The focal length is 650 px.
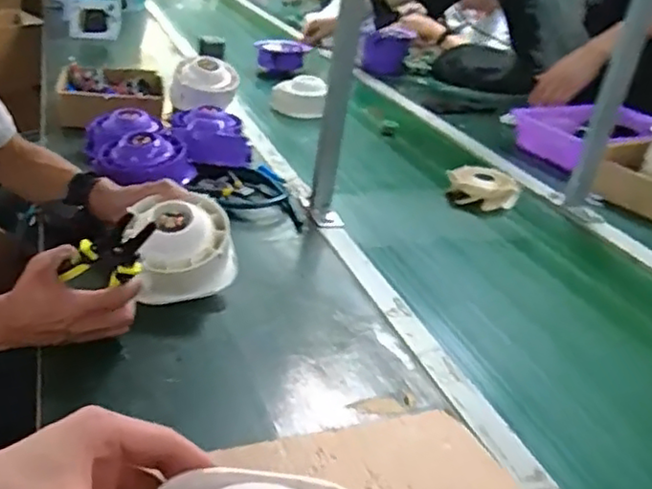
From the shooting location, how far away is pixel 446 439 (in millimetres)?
616

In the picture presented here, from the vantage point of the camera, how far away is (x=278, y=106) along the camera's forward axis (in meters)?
1.536

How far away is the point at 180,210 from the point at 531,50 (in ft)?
4.298

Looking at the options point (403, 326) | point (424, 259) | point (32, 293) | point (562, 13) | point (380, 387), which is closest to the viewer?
point (32, 293)

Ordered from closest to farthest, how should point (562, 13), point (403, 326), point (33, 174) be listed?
point (403, 326) → point (33, 174) → point (562, 13)

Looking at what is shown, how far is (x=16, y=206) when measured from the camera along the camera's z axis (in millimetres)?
1120

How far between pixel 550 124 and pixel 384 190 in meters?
0.538

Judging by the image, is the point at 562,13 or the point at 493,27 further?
the point at 493,27

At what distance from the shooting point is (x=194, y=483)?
34.6 centimetres

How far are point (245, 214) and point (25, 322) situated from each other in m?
0.437

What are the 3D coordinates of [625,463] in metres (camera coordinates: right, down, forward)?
(0.344, 0.263, 0.834)

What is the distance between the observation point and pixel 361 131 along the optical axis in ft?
4.549

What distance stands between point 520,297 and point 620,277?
0.141 metres

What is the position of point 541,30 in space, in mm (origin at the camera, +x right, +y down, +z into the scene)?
(474, -486, 1677)

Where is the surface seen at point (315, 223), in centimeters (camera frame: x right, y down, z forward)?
(-2.2, -2.9, 100.1)

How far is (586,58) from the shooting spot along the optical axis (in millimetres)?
1508

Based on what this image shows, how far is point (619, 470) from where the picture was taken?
832 millimetres

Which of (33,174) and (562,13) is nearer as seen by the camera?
(33,174)

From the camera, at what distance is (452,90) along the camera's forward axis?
191.7 centimetres

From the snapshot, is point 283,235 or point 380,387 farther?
point 283,235

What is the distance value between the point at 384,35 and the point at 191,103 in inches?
31.92

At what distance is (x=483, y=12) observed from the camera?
7.580ft

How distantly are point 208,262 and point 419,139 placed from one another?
0.844 metres
